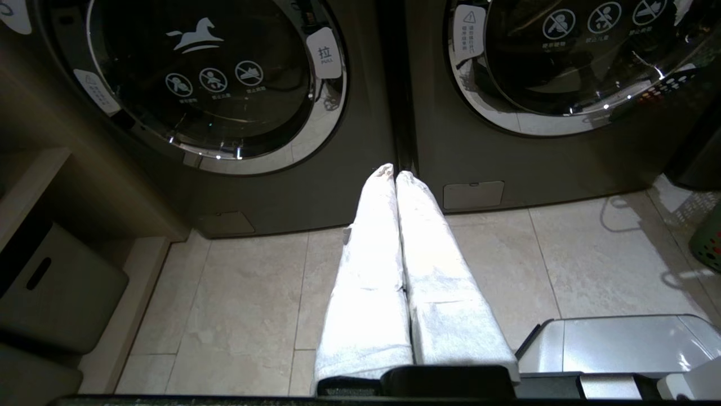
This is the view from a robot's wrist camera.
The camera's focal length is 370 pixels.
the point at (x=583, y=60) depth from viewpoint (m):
0.702
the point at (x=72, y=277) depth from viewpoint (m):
0.953
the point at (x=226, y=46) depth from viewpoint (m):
0.689
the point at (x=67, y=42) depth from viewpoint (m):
0.691
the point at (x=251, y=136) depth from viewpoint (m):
0.864
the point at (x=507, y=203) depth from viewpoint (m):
1.037
